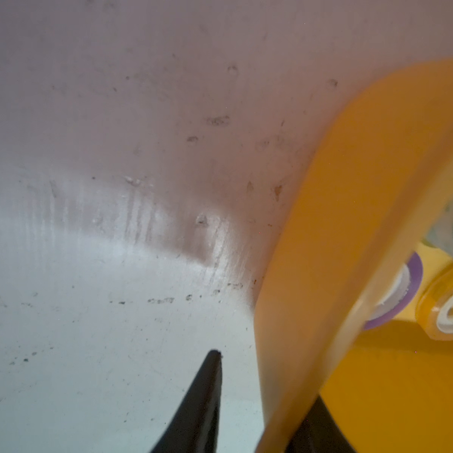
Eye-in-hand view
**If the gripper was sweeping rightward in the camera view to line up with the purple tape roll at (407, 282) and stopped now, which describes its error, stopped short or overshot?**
Stopped short

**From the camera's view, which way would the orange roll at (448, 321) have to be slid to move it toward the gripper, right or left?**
Left

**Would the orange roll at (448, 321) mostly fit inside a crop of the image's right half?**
Yes

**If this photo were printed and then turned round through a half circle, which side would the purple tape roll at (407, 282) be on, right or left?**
Left

